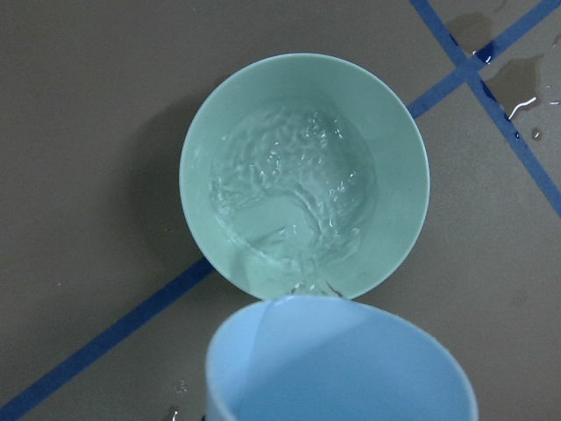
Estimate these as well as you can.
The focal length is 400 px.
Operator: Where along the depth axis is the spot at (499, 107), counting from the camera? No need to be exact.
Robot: 254 mm
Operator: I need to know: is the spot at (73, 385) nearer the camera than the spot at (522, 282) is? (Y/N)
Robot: Y
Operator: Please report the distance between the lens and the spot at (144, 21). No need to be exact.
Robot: 227 mm
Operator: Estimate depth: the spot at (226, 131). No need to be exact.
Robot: 214 mm
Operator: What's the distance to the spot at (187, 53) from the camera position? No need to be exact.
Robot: 229 mm
